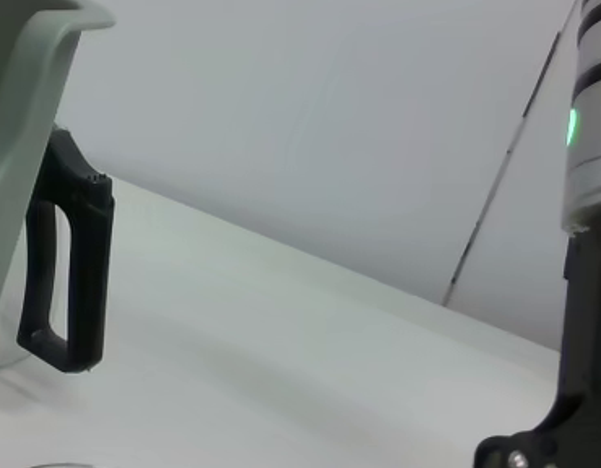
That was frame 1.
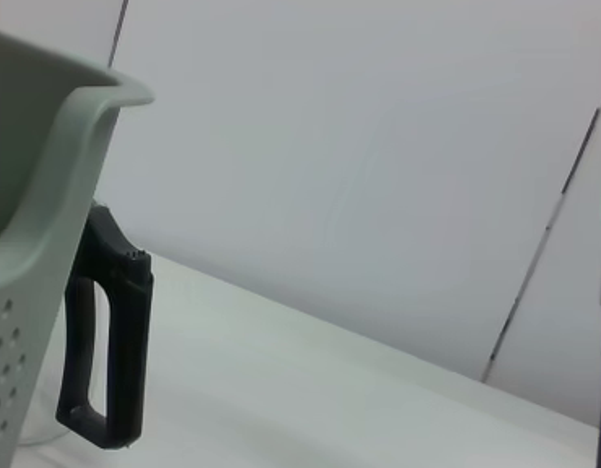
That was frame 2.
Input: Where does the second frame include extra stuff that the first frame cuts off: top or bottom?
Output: Top
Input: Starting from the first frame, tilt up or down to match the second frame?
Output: Up
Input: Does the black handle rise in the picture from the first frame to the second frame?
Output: No
